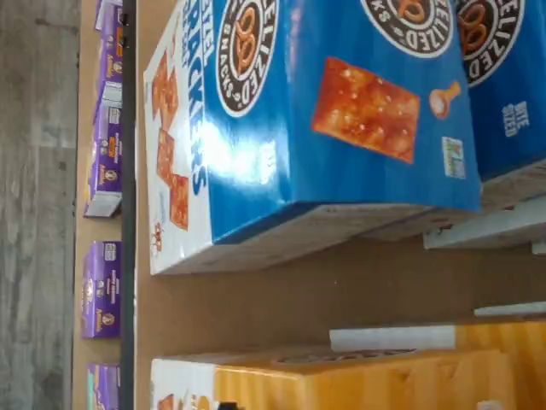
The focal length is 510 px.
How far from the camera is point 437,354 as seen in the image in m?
0.154

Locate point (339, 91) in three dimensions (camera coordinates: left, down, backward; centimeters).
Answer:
(-1.8, -3.7, -15.5)

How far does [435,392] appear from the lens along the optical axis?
143 mm

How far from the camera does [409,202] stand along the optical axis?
155 millimetres

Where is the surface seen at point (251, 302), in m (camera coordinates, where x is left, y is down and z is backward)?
(0.020, 0.061, -0.357)

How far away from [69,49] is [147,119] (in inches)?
34.41

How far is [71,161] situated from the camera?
3.405 feet

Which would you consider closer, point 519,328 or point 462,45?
point 519,328

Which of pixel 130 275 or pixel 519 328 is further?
pixel 130 275

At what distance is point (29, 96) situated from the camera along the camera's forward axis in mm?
1034

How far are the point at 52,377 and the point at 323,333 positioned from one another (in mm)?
749

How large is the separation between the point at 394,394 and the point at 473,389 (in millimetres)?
27

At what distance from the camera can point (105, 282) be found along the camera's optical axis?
750mm

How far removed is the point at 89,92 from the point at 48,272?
13.93 inches

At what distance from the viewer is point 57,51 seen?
1078 mm

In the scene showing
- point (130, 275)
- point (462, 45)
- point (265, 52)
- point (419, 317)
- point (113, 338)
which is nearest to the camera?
point (265, 52)

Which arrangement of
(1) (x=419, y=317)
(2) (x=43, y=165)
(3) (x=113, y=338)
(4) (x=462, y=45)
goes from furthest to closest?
(2) (x=43, y=165)
(3) (x=113, y=338)
(1) (x=419, y=317)
(4) (x=462, y=45)

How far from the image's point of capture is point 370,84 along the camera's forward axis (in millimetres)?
158

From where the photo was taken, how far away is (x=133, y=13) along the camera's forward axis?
1.299ft

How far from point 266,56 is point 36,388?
94.1cm

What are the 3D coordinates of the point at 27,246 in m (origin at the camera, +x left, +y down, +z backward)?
(0.473, 0.060, -0.971)

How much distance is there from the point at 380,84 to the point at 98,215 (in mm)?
867

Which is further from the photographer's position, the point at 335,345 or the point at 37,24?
the point at 37,24
